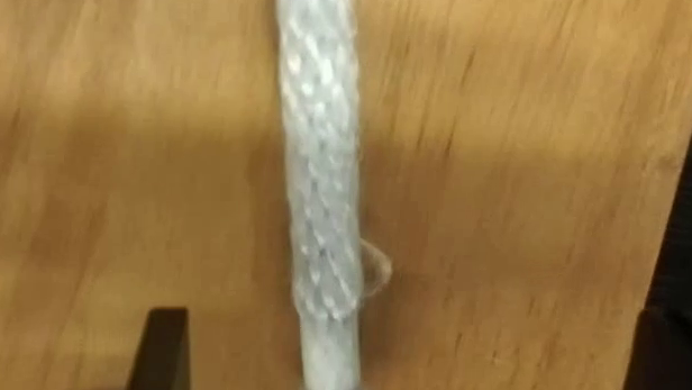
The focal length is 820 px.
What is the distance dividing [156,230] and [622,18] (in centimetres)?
12.4

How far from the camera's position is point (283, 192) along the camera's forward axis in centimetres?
19.1

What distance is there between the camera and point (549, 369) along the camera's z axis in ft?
0.72

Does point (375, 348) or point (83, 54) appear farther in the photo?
point (375, 348)

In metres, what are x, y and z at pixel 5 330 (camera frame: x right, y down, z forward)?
(-0.076, 0.030, 0.175)

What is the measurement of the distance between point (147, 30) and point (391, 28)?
5.6 cm

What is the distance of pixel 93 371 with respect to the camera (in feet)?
0.60

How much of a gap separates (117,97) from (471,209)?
0.09 meters

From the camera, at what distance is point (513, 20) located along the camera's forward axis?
20.4cm

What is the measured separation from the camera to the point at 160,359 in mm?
130

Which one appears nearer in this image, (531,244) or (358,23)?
(358,23)

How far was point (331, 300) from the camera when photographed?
0.609 feet

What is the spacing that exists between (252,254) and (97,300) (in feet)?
0.12

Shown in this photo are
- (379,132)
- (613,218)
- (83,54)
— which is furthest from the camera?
(613,218)

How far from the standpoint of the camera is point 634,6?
21.3 cm

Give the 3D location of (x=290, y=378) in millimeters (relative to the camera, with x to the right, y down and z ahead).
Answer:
(-14, 45, 198)

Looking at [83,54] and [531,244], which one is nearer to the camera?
[83,54]

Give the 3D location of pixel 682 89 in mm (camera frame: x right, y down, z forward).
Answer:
(84, -26, 221)

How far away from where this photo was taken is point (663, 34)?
217 millimetres

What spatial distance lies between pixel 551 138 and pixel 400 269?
0.05m

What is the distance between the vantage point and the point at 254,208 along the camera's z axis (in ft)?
0.62

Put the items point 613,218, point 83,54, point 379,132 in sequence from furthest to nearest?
1. point 613,218
2. point 379,132
3. point 83,54

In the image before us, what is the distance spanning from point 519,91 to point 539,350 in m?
0.07
